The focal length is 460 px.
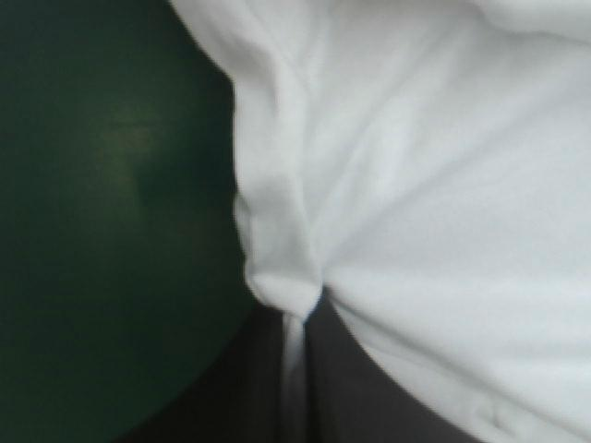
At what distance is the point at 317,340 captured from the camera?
0.09m

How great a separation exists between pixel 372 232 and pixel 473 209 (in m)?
0.03

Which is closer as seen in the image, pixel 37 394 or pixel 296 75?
pixel 296 75

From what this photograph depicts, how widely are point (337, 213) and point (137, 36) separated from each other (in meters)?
0.06

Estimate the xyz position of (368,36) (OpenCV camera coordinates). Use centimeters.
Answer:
(1.8, -3.7, 10.5)

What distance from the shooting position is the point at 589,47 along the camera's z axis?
106 mm

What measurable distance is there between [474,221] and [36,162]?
11.2cm

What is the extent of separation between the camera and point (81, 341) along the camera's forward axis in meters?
0.14

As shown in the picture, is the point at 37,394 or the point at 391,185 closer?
the point at 391,185

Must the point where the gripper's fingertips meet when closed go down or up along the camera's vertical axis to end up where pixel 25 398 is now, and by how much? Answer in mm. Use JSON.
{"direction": "down", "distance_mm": 35}

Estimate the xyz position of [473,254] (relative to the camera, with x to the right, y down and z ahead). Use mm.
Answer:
(47, 15, 120)

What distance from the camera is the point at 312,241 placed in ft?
0.38

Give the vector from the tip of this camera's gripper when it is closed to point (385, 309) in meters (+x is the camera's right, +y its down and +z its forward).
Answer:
(0.023, -0.002, 0.001)

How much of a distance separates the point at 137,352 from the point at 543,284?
11.7 centimetres

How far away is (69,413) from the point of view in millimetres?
154

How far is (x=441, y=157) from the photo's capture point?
112mm

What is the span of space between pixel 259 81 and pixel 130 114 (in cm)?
3.2

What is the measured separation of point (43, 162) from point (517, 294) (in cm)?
12.7

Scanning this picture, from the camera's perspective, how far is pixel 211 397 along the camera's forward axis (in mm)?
69

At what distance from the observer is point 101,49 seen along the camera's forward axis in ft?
0.34

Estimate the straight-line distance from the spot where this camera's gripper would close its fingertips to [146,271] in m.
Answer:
0.04

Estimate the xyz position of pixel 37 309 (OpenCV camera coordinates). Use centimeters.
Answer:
(-7.6, 3.3, 13.8)

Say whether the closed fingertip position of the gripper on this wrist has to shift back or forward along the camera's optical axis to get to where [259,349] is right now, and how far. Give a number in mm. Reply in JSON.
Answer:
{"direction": "back", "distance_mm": 35}

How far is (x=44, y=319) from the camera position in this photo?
13.9 cm

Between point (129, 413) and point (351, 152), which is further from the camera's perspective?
point (129, 413)
